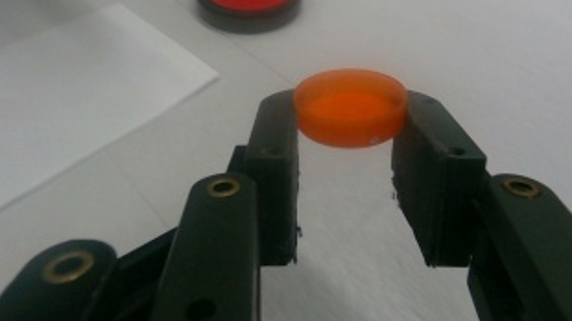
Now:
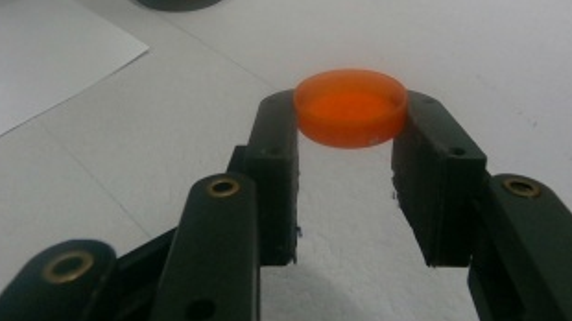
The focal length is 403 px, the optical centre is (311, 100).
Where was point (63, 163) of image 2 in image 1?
[134, 202]
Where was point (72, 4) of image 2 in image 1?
[139, 22]
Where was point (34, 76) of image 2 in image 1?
[103, 100]
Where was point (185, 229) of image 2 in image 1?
on the gripper
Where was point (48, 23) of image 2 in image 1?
[116, 41]
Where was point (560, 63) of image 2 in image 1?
out of view
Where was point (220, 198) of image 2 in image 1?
on the gripper
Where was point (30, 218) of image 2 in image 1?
hidden
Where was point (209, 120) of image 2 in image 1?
hidden
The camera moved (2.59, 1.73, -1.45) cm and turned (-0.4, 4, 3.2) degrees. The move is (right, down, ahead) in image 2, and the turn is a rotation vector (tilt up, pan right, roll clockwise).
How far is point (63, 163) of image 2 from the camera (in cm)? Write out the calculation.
In image 1: (134, 202)
Lens distortion: small
Corrected for the turn = (134, 202) rotated by (0.4, -4, -3.2) degrees = (106, 213)
Parallax in y = 213 - 163 = 50 px
Pixels from centre = 213 - 100 = 113 px
Depth = (focal length * move down - pixels from centre * move ahead) / parallax = (403 * 1.73 - 113 * (-1.45)) / 50 = (697.19 - (-163.85)) / 50 = 861.04 / 50 = 17.2 cm
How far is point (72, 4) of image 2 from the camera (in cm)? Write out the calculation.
In image 1: (139, 22)
Lens distortion: small
Corrected for the turn = (139, 22) rotated by (0.4, -4, -3.2) degrees = (100, 27)
Parallax in x = 100 - 72 = 28 px
Pixels from centre = 100 - 311 = -211 px
Depth = (focal length * move right - pixels from centre * move ahead) / parallax = (403 * 2.59 - (-211) * (-1.45)) / 28 = (1043.77 - 305.95) / 28 = 737.82 / 28 = 26.4 cm
